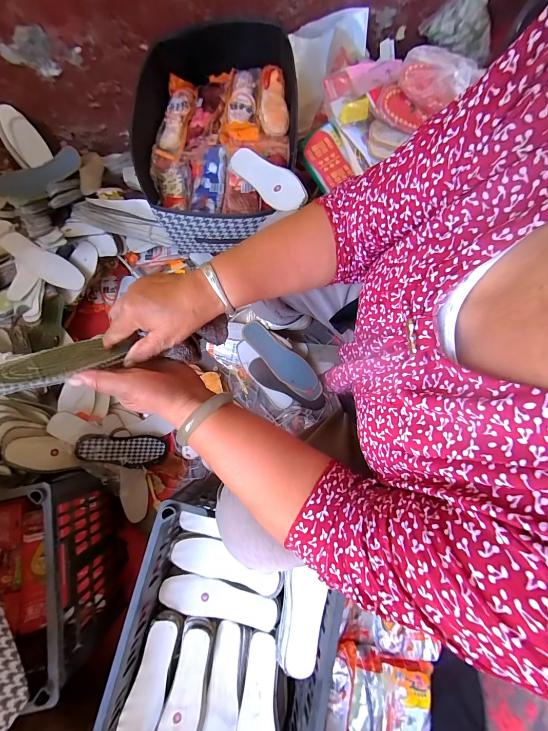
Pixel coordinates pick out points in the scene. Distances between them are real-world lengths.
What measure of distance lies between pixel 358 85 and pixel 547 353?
2.285 ft

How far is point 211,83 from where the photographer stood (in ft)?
2.37

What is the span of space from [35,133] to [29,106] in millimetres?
60

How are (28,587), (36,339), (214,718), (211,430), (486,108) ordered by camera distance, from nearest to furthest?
(486,108) → (211,430) → (214,718) → (28,587) → (36,339)

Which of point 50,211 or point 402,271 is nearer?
point 402,271

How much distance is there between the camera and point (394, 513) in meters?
0.23

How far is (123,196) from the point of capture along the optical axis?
0.82m

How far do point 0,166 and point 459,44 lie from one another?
1619mm

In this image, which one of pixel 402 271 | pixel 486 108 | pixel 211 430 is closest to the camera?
pixel 486 108

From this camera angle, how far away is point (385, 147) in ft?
1.78

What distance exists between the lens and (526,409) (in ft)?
0.53

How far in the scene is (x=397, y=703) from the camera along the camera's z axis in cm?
65.8

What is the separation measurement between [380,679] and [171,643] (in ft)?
1.63

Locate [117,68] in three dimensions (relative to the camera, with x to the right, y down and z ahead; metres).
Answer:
(-0.435, -0.824, 0.805)

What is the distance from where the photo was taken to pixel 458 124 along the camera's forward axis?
0.21 meters

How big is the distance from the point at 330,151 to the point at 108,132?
0.77m

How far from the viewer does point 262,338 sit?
79.2 cm

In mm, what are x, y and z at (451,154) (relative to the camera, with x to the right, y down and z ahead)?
(132, -157, 216)

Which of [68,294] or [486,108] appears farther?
[68,294]

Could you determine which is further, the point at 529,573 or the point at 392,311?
the point at 392,311

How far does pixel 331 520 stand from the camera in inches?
10.33

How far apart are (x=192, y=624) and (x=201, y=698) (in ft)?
0.40

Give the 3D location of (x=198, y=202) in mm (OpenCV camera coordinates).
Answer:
(-172, -370, 657)
